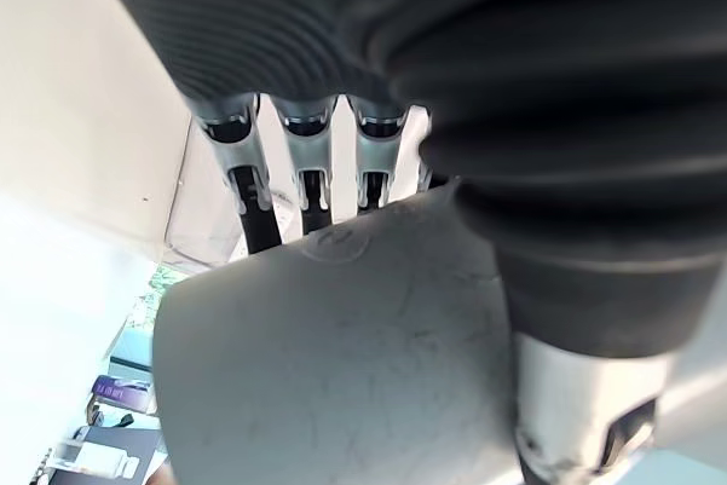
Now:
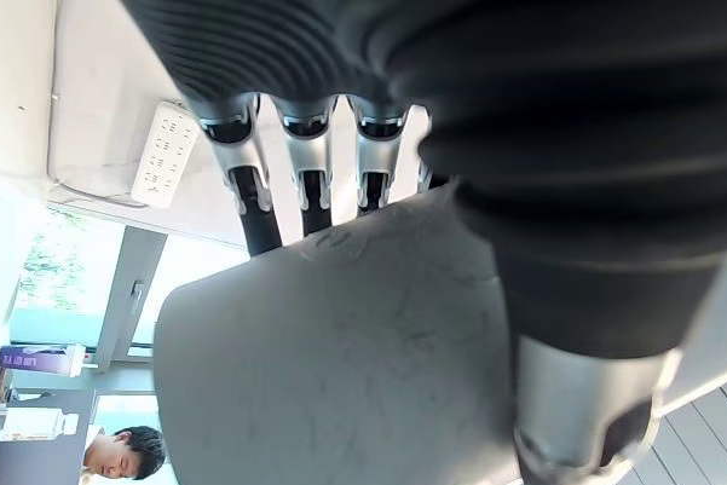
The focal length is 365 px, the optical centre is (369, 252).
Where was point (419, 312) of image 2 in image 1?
moved
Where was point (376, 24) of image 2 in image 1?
on the gripper
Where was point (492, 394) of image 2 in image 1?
moved
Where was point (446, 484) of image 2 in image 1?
moved
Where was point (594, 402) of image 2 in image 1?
moved
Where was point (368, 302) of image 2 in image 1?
moved
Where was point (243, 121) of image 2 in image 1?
on the gripper
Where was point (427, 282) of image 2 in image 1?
moved
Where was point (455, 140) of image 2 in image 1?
on the gripper
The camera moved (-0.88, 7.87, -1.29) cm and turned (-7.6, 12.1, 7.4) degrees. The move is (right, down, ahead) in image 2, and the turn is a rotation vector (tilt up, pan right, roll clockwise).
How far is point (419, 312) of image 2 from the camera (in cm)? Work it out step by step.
Match in image 1: it moved, so can't triangulate
Depth ≈ 9.2 cm
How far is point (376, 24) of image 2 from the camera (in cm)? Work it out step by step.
Match in image 1: it moves with the camera, so can't triangulate
Depth ≈ 5.1 cm
